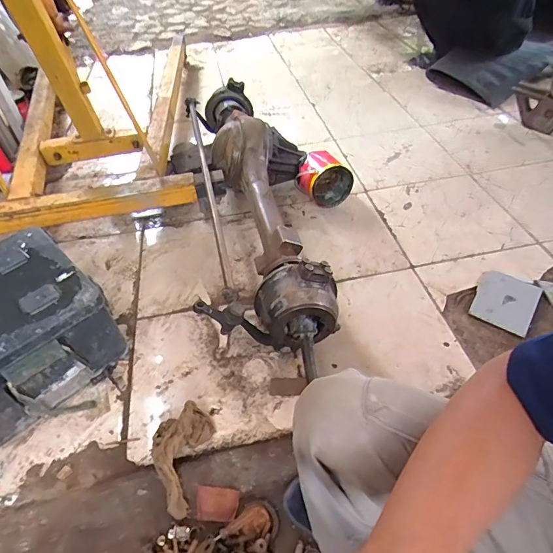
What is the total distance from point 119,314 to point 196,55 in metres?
2.029

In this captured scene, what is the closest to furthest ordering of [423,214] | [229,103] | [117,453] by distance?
[117,453], [423,214], [229,103]

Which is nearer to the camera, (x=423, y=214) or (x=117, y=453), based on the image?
(x=117, y=453)

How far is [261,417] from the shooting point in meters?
0.880

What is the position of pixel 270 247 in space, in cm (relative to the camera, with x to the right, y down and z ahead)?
(-1.6, -7.6, 102.5)

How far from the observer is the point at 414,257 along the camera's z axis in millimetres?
1173

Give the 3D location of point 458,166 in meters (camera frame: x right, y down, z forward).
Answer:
(0.681, -0.412, 1.466)

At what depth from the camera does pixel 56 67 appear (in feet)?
3.918

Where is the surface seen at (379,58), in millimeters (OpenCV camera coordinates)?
(563, -1193, 2143)

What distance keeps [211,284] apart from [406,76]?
5.209ft

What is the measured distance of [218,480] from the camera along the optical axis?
2.499ft

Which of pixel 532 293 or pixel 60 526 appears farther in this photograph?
pixel 532 293

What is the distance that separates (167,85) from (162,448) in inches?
61.53

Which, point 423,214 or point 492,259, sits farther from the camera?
point 423,214

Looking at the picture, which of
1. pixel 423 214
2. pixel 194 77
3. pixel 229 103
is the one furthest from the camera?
pixel 194 77

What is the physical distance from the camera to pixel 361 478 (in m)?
0.361

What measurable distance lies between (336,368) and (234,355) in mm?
259

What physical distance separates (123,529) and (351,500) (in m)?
0.548

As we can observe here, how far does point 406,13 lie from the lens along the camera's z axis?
6.830 feet

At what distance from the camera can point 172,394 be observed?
0.926 meters

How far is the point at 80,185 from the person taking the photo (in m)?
1.581

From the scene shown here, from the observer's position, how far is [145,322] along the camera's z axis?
1.091 m

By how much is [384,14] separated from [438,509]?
2777 mm
